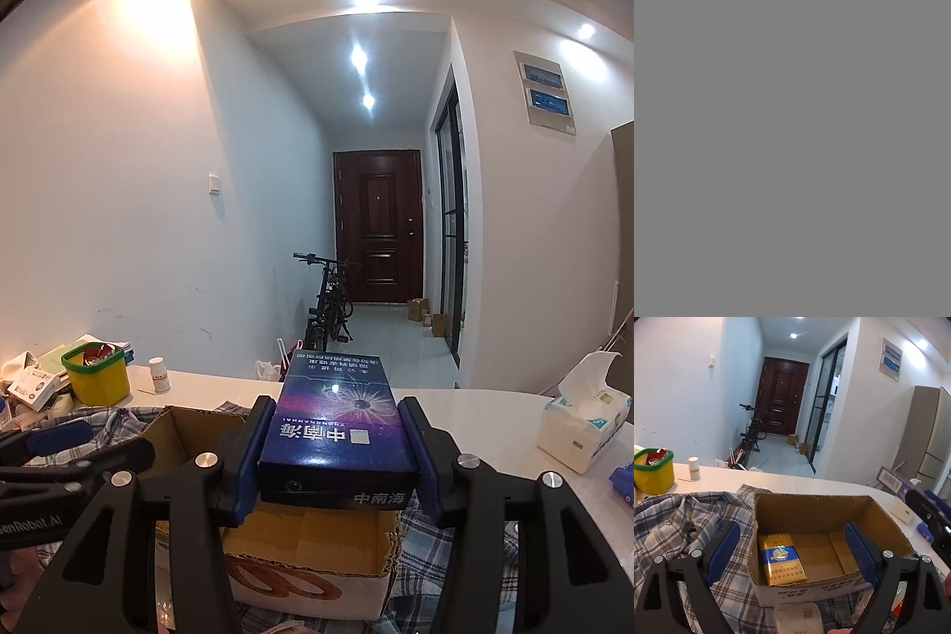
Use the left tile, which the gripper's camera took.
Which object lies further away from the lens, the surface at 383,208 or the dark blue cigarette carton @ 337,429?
the surface at 383,208
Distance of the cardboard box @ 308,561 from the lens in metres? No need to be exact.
roughly 0.2 m
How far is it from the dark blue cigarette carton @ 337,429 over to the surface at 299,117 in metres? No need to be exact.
roughly 2.9 m
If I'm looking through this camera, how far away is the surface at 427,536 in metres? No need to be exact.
roughly 0.2 m
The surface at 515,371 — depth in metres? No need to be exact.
roughly 1.4 m
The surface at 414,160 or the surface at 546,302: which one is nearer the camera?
the surface at 546,302
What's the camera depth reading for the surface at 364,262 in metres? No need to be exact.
roughly 4.1 m
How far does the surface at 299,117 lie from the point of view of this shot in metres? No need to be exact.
roughly 2.4 m
